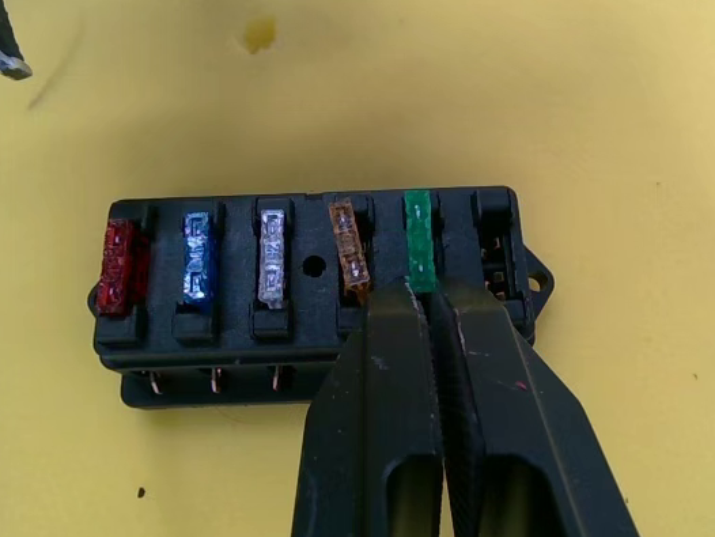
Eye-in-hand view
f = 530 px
**Question:** Estimate how far from the lens the green fuse near (416, 238) is. A rough figure will do. Spell it out.
**Answer:** Eleven centimetres.

**Question:** Measure how far the green fuse near (416, 238) and the surface at (490, 56) are from each other. A rough figure will do. Spell it out.
**Answer:** Eight centimetres.

**Question:** Looking at this photo, what's the depth of the surface at (500, 110)? A rough figure will do. Spell it out.
**Answer:** Fifteen centimetres.

**Question:** Based on this photo, what's the distance between the surface at (500, 110) and the surface at (567, 90)? A rough figure will do. Spell it out.
**Answer:** Two centimetres.

**Question:** Checking: how far is the surface at (159, 397) from the surface at (388, 416)? A rough figure will do. Spell it out.
**Answer:** Eight centimetres.

**Question:** Answer this for the image: the surface at (388, 416) closer to the camera than the surface at (159, 397)? Yes or no?
**Answer:** Yes.

